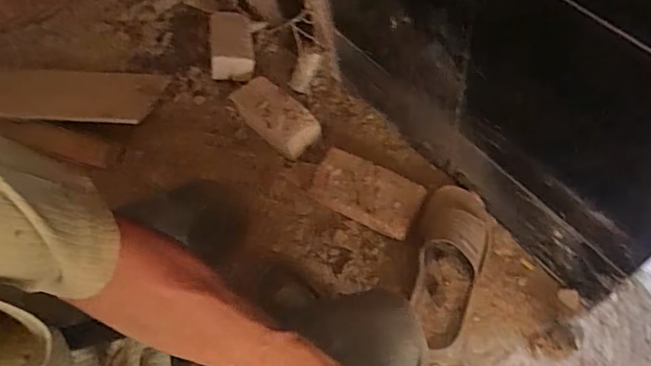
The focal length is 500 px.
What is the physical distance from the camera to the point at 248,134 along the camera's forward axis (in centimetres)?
93.9

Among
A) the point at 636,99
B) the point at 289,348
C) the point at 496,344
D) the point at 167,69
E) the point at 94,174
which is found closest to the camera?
the point at 289,348

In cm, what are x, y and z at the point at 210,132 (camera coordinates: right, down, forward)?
(-21.0, -9.3, 95.8)

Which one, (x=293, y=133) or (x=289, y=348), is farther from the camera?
(x=293, y=133)

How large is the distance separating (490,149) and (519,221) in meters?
0.14

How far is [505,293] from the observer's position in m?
0.75

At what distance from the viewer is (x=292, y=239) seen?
849 millimetres

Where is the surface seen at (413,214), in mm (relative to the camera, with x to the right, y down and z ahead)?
(142, 50, 793)

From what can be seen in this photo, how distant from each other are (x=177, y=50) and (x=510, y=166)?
0.78m

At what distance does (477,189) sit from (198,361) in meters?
0.53

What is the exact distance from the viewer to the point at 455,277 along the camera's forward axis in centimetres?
73.3

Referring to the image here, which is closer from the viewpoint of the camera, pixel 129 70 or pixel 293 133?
pixel 293 133

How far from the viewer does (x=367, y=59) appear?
847mm

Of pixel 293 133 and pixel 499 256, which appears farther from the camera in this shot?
pixel 293 133

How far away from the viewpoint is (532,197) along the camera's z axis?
66.8 centimetres

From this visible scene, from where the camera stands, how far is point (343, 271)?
0.81 meters

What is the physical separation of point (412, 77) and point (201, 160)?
1.409 feet

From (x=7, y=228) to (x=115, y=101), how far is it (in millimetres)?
784

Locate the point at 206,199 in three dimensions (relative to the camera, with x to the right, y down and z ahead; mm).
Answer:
(-215, 31, 946)

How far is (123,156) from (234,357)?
0.68 meters

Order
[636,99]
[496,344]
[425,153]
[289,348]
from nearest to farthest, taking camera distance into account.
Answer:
1. [289,348]
2. [636,99]
3. [496,344]
4. [425,153]

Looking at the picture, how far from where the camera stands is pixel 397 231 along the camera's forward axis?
2.637ft

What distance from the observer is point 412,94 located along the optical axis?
0.81 metres
